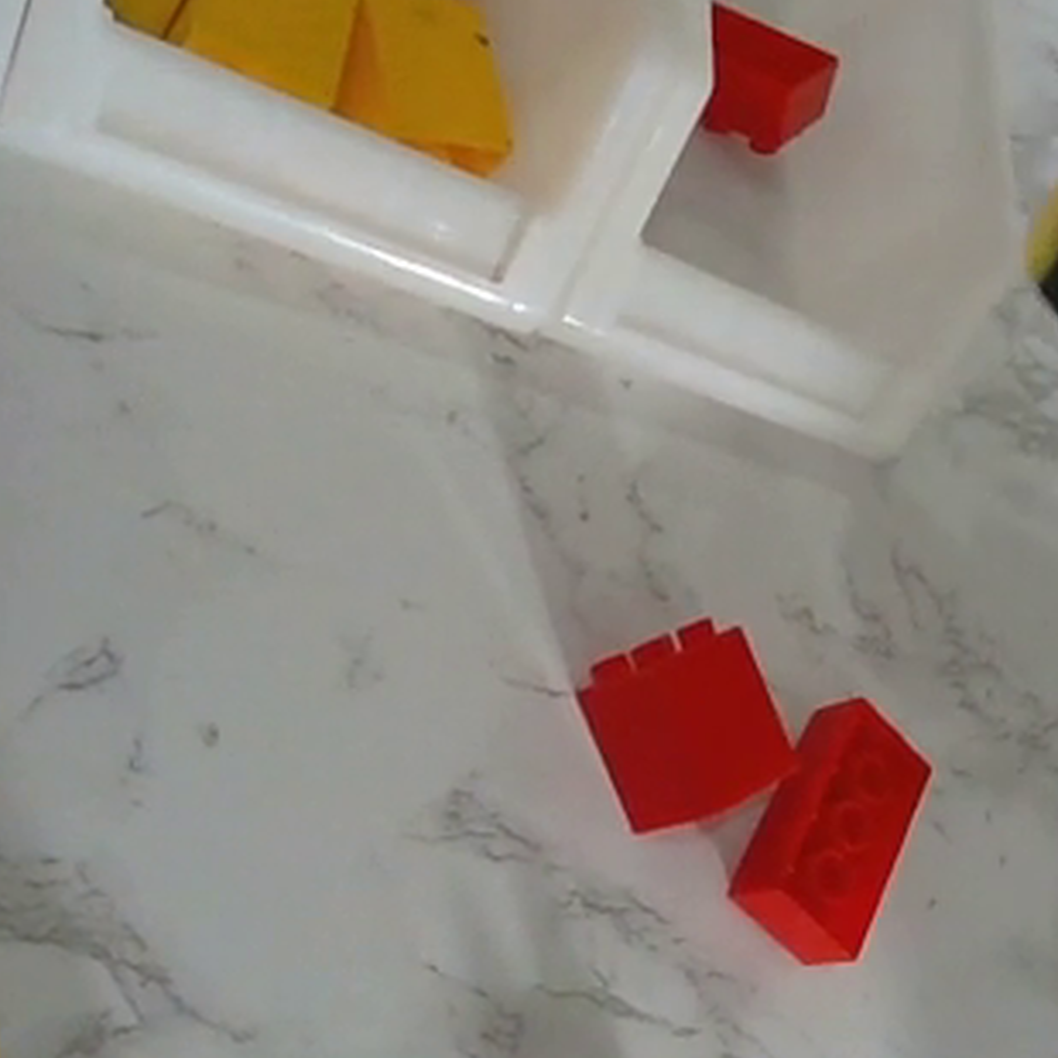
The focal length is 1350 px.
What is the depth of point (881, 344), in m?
0.378
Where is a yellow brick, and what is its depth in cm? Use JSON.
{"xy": [272, 8], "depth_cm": 28.4}
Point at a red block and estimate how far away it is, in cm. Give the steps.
Location: (813, 874)
Opposite edges: (782, 942), (889, 728)
Apparent size = √((889 − 782)² + (942 − 728)²) = 239 px
Physical size ≈ 6.5 cm
Distance from the camera = focal length × physical size / apparent size = 1350 × 6.5 / 239 = 36.7 cm
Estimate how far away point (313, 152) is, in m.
0.272
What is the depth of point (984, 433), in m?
0.467
